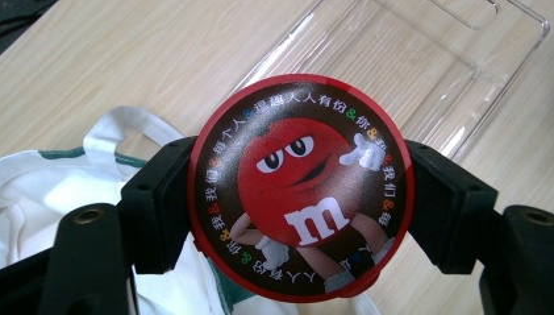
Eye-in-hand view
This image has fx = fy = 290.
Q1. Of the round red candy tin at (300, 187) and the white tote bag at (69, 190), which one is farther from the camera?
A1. The white tote bag

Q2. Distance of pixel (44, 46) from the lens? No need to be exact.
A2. 32 centimeters

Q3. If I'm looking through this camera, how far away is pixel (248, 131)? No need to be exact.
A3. 7 centimeters

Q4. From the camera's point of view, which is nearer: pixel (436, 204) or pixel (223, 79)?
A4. Pixel (436, 204)

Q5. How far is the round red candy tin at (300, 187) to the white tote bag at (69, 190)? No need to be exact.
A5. 25 centimeters

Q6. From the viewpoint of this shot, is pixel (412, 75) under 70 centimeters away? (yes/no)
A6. Yes

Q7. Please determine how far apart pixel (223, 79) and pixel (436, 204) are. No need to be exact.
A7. 27 centimeters

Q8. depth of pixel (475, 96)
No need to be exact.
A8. 29 centimeters

